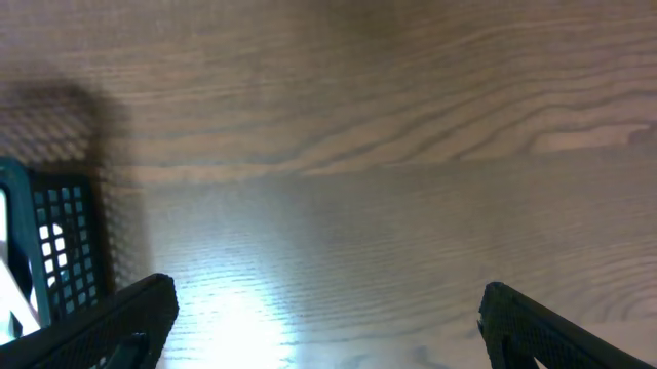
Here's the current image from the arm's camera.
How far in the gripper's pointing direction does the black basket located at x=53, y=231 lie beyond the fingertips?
about 131 mm
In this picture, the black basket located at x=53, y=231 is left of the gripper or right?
left
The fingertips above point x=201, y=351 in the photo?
yes
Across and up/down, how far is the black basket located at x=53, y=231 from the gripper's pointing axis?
left by 199 mm, down by 61 mm
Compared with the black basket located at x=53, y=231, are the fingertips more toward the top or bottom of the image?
bottom
